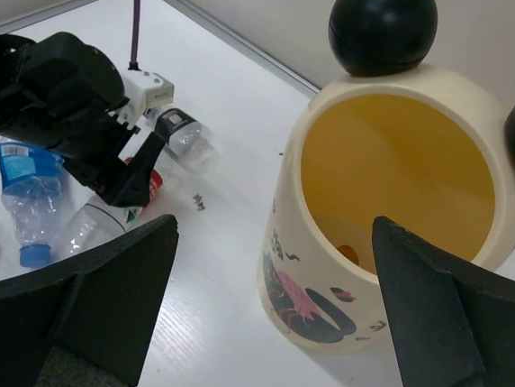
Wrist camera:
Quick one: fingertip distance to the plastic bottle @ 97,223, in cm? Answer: 39.7
